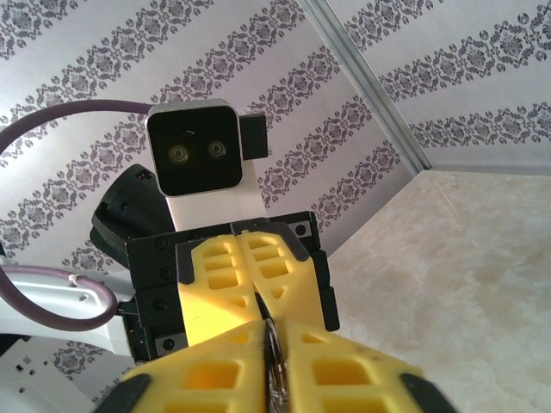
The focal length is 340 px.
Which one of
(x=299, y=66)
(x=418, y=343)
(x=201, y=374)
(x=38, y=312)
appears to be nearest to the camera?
(x=201, y=374)

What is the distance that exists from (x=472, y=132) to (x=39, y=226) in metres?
0.87

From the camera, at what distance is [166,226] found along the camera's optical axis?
0.772ft

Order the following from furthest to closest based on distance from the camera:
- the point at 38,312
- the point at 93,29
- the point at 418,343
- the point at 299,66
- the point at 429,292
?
the point at 299,66, the point at 93,29, the point at 429,292, the point at 418,343, the point at 38,312

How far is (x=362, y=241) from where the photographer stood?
732 millimetres

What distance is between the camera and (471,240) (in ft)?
1.71

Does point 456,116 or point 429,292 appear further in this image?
point 456,116

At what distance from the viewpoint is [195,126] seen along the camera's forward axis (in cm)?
16.1

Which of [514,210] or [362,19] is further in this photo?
[362,19]

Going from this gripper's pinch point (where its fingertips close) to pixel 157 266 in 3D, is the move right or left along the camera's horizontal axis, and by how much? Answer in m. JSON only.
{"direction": "left", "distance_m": 0.059}

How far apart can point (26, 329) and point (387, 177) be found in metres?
0.76

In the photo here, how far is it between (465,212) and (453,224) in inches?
1.32

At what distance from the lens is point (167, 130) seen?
15.8 cm

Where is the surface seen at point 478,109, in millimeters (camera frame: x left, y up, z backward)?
(-359, 178, -594)

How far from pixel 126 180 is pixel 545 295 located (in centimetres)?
45.0

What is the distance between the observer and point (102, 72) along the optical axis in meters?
0.66

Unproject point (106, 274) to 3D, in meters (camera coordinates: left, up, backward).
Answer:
(0.160, -0.060, -0.318)

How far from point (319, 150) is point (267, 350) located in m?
0.74

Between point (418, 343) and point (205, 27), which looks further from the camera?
point (205, 27)

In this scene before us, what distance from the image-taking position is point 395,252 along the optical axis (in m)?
0.62

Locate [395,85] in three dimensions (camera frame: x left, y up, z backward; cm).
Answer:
(-25.9, 27.0, -72.9)

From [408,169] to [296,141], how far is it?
301 mm

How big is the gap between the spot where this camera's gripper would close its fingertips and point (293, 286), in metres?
0.02

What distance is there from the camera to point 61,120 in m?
0.65

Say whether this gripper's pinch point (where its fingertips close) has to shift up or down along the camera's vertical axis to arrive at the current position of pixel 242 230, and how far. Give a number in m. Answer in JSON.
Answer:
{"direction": "up", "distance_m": 0.026}

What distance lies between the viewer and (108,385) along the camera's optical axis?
73.7 centimetres

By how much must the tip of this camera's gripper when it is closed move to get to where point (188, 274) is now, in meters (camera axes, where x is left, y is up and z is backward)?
(0.032, 0.012, -0.031)
